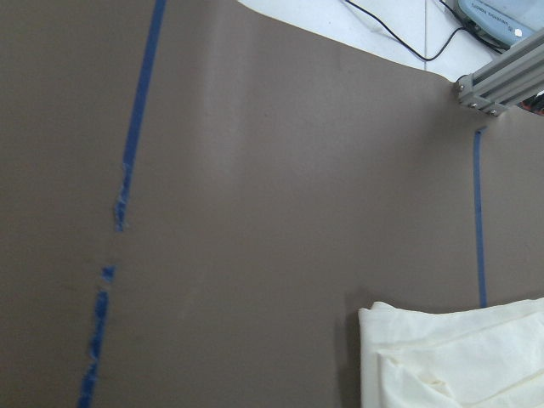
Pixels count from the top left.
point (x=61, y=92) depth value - 34.3cm
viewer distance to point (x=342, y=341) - 38.0cm
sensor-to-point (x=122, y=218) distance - 33.8cm
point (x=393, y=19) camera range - 63.6cm
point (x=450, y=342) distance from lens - 42.0cm
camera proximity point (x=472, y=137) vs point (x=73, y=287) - point (x=73, y=287)
